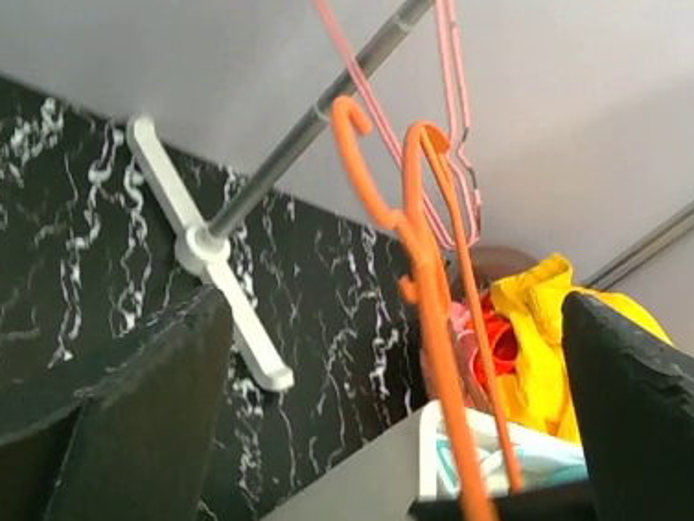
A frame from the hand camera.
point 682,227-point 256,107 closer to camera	point 256,107
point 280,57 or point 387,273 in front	point 280,57
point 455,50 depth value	819 millimetres
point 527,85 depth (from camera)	889 millimetres
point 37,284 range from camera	710 millimetres
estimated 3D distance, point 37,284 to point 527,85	605 millimetres
